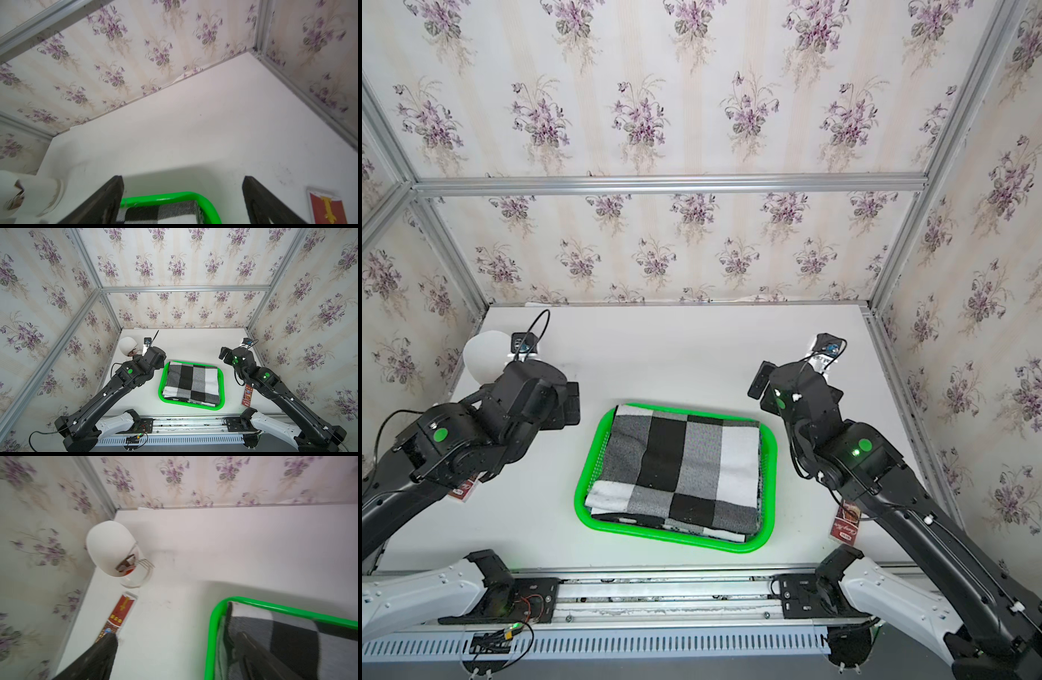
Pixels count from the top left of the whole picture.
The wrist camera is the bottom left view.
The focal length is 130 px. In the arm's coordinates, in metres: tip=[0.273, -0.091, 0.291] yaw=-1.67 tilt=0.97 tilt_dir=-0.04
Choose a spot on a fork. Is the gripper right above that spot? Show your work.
Fork: at (145, 563)
Spot straight below the gripper: (187, 639)
Offset right in the picture ≈ -0.116 m
Offset up in the picture ≈ 0.186 m
Picture right, in the arm's axes = (cos(yaw), sin(yaw)) = (cos(-1.67), sin(-1.67)) = (-0.099, -0.995)
Picture up, in the arm's axes = (-sin(yaw), cos(yaw)) = (0.995, -0.099)
Move = offset right × picture right + offset up × picture up = -0.116 × (-0.099, -0.995) + 0.186 × (0.995, -0.099) = (0.197, 0.097) m
Goal = tip + move = (0.273, -0.091) + (0.197, 0.097) = (0.470, 0.006) m
Distance to move = √(0.197² + 0.097²) = 0.220 m
Lined up (within 0.02 m)? 0.220 ≥ 0.02, so no
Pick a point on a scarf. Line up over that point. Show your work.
Scarf: at (290, 640)
Spot straight below the gripper: (187, 639)
Offset right in the picture ≈ 0.188 m
Offset up in the picture ≈ -0.003 m
Picture right, in the arm's axes = (cos(yaw), sin(yaw)) = (cos(-1.67), sin(-1.67)) = (-0.099, -0.995)
Picture up, in the arm's axes = (-sin(yaw), cos(yaw)) = (0.995, -0.099)
Move = offset right × picture right + offset up × picture up = 0.188 × (-0.099, -0.995) + (-0.003) × (0.995, -0.099) = (-0.022, -0.187) m
Goal = tip + move = (0.273, -0.091) + (-0.022, -0.187) = (0.251, -0.278) m
Distance to move = √((-0.022)² + (-0.187)²) = 0.188 m
Lined up already (within 0.02 m)? 0.188 ≥ 0.02, so no
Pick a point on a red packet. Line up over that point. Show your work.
Red packet: at (120, 613)
Spot straight below the gripper: (187, 639)
Offset right in the picture ≈ -0.202 m
Offset up in the picture ≈ 0.066 m
Picture right, in the arm's axes = (cos(yaw), sin(yaw)) = (cos(-1.67), sin(-1.67)) = (-0.099, -0.995)
Picture up, in the arm's axes = (-sin(yaw), cos(yaw)) = (0.995, -0.099)
Move = offset right × picture right + offset up × picture up = -0.202 × (-0.099, -0.995) + 0.066 × (0.995, -0.099) = (0.086, 0.194) m
Goal = tip + move = (0.273, -0.091) + (0.086, 0.194) = (0.359, 0.103) m
Distance to move = √(0.086² + 0.194²) = 0.212 m
Lined up already (within 0.02 m)? 0.212 ≥ 0.02, so no
